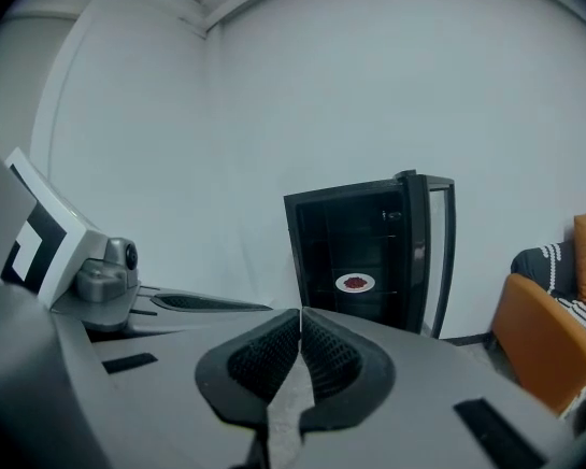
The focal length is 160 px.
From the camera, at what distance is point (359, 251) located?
0.764 metres

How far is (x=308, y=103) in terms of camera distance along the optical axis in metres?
0.712

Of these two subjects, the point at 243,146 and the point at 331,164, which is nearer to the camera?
the point at 331,164

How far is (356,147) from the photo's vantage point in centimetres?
68.5

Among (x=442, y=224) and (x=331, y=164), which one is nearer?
(x=442, y=224)

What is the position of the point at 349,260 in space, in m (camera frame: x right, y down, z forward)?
(0.289, 0.136, 0.795)

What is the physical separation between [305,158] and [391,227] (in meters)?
0.555

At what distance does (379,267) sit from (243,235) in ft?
2.814

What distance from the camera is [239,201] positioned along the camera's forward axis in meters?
1.036

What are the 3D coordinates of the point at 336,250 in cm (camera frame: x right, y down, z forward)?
(21.9, 8.1, 80.9)

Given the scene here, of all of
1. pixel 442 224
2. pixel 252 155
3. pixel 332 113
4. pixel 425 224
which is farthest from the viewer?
pixel 252 155

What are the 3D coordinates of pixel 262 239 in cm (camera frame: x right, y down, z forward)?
(-19.5, 3.2, 104.3)

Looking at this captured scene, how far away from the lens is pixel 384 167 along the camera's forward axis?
2.156 feet

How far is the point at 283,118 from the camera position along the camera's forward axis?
30.90 inches

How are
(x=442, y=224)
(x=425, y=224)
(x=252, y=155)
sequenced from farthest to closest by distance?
(x=252, y=155) > (x=442, y=224) > (x=425, y=224)

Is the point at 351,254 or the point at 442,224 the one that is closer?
the point at 442,224

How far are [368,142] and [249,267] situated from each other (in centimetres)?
106.8

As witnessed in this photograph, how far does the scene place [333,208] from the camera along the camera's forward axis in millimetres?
756

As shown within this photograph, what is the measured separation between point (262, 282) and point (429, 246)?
1.030m

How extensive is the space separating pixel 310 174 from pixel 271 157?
0.258 meters

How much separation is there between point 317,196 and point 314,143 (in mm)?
458

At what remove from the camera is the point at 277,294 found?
1118mm

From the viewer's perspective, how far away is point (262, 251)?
1.069m
